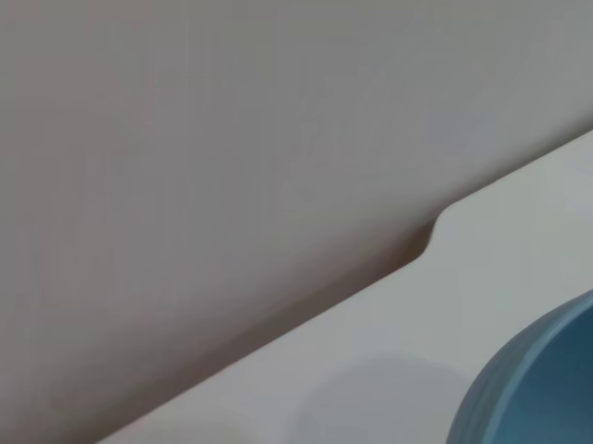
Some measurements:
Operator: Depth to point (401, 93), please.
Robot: 35.9 cm.
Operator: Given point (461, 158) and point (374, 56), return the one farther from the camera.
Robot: Point (461, 158).
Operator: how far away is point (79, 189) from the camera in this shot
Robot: 26.3 cm.
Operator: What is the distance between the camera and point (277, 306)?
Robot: 42.9 cm.
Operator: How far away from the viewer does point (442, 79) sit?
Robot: 37.5 cm.
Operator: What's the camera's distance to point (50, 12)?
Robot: 20.3 cm.
